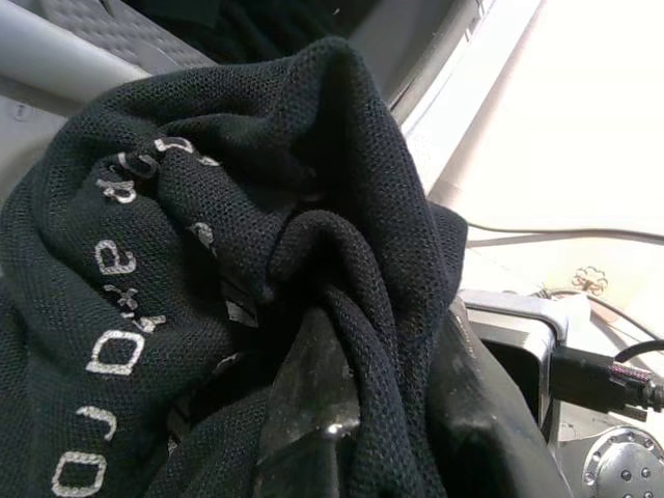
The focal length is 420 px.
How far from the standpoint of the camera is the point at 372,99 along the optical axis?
0.066 meters

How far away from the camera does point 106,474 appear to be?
0.074 m

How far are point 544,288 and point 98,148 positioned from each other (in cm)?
41.8

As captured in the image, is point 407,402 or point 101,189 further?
point 101,189

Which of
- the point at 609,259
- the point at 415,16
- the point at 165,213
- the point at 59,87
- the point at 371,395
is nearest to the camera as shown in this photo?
the point at 371,395

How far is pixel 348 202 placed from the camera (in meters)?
0.073

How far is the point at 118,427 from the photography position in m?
0.075

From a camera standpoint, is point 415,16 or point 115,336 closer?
point 115,336

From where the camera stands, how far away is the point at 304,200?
0.257ft

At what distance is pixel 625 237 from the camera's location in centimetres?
38.6

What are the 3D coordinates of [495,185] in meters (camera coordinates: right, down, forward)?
(0.163, -0.069, 0.430)

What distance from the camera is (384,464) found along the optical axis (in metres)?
0.053

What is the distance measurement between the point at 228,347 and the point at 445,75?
26.3 centimetres

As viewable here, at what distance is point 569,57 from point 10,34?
0.469m

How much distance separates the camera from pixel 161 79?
8.6 centimetres

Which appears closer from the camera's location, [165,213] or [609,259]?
[165,213]

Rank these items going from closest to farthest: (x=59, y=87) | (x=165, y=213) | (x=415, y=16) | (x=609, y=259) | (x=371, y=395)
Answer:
(x=371, y=395), (x=165, y=213), (x=59, y=87), (x=415, y=16), (x=609, y=259)

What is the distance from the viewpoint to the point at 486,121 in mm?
441

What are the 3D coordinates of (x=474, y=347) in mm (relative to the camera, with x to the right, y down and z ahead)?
(22, 15, 66)

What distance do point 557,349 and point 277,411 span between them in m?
0.106

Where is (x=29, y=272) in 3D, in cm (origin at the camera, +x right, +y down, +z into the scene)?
(-6.0, 0.4, 8.1)
